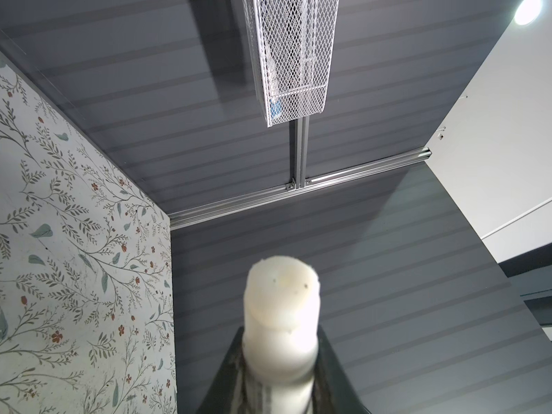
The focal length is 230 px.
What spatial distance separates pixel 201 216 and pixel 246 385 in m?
0.759

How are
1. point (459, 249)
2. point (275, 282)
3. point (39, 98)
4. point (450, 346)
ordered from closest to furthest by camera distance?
point (275, 282) < point (39, 98) < point (450, 346) < point (459, 249)

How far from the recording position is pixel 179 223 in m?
0.792

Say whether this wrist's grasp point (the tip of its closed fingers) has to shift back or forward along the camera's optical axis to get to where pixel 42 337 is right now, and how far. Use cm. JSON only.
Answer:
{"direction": "forward", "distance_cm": 19.9}

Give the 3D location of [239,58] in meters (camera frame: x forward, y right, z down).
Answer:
(0.438, -0.069, -0.260)

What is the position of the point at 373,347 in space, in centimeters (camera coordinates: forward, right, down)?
(59.5, 25.2, 33.9)

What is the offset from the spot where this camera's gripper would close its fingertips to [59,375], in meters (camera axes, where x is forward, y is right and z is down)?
(0.207, -0.279, 0.152)

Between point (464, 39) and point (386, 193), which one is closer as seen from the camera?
point (464, 39)

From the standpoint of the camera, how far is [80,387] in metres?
0.325

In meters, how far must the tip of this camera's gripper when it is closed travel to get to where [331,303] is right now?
0.612

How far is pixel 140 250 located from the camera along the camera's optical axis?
1.808 feet

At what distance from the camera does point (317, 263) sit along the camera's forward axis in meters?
0.706

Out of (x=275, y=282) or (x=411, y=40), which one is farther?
(x=411, y=40)

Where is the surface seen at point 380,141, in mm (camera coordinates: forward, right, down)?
(740, 334, -195)

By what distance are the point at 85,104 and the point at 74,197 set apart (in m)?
0.171

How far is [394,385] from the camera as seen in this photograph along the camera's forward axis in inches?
21.93

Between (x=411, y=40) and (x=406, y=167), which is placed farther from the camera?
(x=406, y=167)

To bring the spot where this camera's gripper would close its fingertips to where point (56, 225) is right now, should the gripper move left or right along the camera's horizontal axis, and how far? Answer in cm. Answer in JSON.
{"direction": "left", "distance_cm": 32.6}

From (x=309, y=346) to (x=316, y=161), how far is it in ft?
2.311

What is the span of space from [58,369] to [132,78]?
43.0cm

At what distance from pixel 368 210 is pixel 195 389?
684mm

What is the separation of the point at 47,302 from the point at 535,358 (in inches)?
39.05

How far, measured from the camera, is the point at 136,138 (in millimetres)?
524

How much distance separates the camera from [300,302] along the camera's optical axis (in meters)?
0.066

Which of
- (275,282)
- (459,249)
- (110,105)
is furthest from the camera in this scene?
(459,249)

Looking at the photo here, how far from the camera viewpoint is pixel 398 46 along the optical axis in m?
0.488

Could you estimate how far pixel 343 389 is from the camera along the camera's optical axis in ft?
0.210
